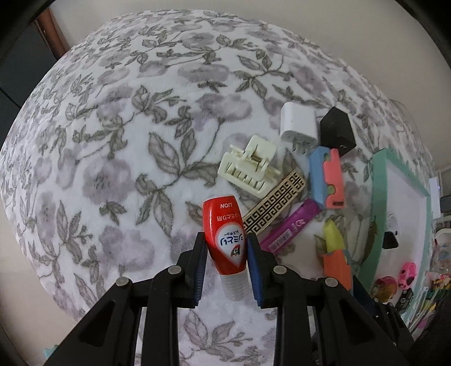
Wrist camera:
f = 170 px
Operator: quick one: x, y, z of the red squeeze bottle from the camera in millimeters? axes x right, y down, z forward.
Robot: -1, 16, 104
